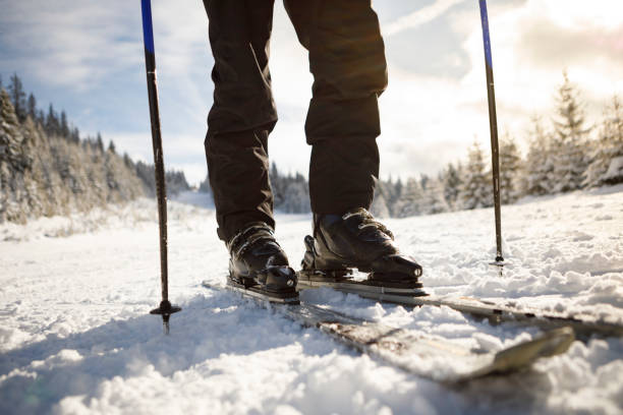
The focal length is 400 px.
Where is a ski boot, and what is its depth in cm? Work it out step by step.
Pixel: (357, 254)
Endpoints: (304, 240), (420, 275)
Apparent size = √((420 - 304)² + (275 - 240)²) = 121 px
Real size ≈ 31.2 cm
Depth = focal length × real size / apparent size = 400 × 31.2 / 121 = 103.1 cm
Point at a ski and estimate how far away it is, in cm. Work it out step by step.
Pixel: (415, 342)
Endpoints: (202, 284), (562, 351)
Apparent size = √((562 - 202)² + (351 - 284)²) = 366 px
Real size ≈ 73.6 cm
Depth = focal length × real size / apparent size = 400 × 73.6 / 366 = 80.4 cm
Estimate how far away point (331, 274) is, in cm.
106.9
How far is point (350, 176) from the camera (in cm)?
105.7
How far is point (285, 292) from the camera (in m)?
0.96
